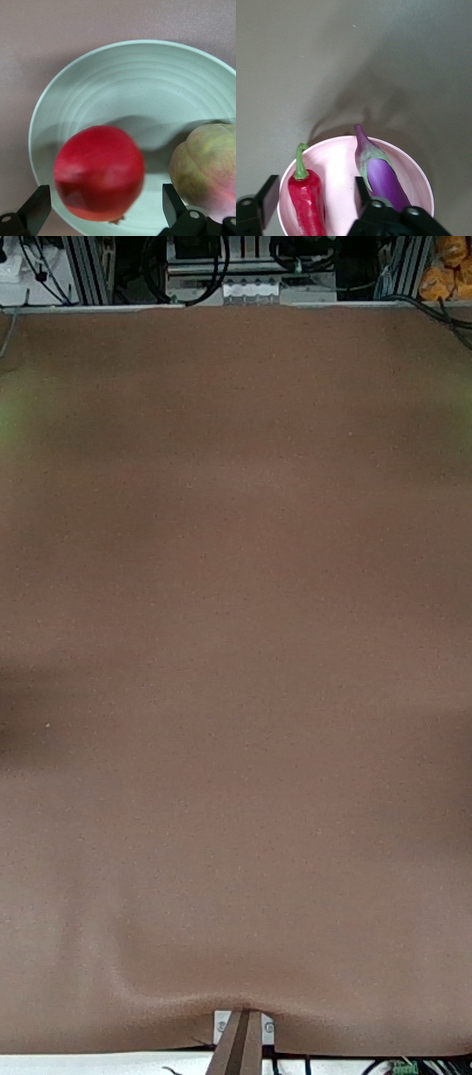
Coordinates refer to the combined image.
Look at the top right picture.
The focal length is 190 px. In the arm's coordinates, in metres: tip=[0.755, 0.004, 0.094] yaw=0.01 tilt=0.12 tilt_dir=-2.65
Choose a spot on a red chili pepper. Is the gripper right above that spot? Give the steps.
Red chili pepper: at (307, 199)
Spot straight below the gripper: (328, 157)
Error right in the picture ~ -0.022 m
Error up in the picture ~ -0.043 m
Picture right, in the arm's axes = (cos(yaw), sin(yaw)) = (cos(0.01), sin(0.01)) = (1.000, 0.010)
Picture up, in the arm's axes = (-sin(yaw), cos(yaw)) = (-0.010, 1.000)
Move = error right * picture right + error up * picture up = -0.022 * (1.000, 0.010) + (-0.043) * (-0.010, 1.000) = (-0.022, -0.043) m
New position = tip + move = (0.755, 0.004) + (-0.022, -0.043) = (0.733, -0.039) m
Length of the move = sqrt((-0.022)**2 + (-0.043)**2) = 0.048 m
Lined up (within 0.02 m)? 0.048 >= 0.02, so no
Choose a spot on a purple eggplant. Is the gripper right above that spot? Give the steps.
Purple eggplant: at (382, 178)
Spot straight below the gripper: (328, 157)
Error right in the picture ~ 0.062 m
Error up in the picture ~ -0.007 m
Picture right, in the arm's axes = (cos(yaw), sin(yaw)) = (cos(0.01), sin(0.01)) = (1.000, 0.010)
Picture up, in the arm's axes = (-sin(yaw), cos(yaw)) = (-0.010, 1.000)
Move = error right * picture right + error up * picture up = 0.062 * (1.000, 0.010) + (-0.007) * (-0.010, 1.000) = (0.062, -0.006) m
New position = tip + move = (0.755, 0.004) + (0.062, -0.006) = (0.817, -0.002) m
Length of the move = sqrt(0.062**2 + (-0.006)**2) = 0.062 m
Lined up (within 0.02 m)? 0.062 >= 0.02, so no
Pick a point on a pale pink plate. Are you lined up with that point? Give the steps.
Pale pink plate: at (338, 159)
Spot straight below the gripper: (328, 157)
Error right in the picture ~ 0.012 m
Error up in the picture ~ -0.004 m
Picture right, in the arm's axes = (cos(yaw), sin(yaw)) = (cos(0.01), sin(0.01)) = (1.000, 0.010)
Picture up, in the arm's axes = (-sin(yaw), cos(yaw)) = (-0.010, 1.000)
Move = error right * picture right + error up * picture up = 0.012 * (1.000, 0.010) + (-0.004) * (-0.010, 1.000) = (0.012, -0.004) m
New position = tip + move = (0.755, 0.004) + (0.012, -0.004) = (0.767, 0.000) m
Length of the move = sqrt(0.012**2 + (-0.004)**2) = 0.013 m
Lined up (within 0.02 m)? 0.013 < 0.02, so yes
